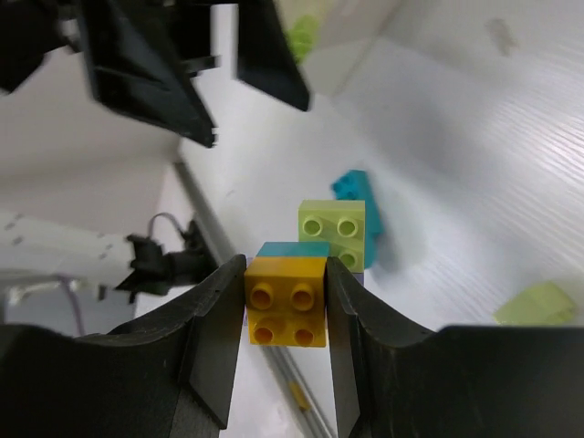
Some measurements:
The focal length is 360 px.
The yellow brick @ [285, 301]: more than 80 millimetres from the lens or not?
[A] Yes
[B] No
[A]
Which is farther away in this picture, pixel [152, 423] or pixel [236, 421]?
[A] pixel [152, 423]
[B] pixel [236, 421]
[B]
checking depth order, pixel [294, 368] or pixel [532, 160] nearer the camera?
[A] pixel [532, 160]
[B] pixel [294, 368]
[A]
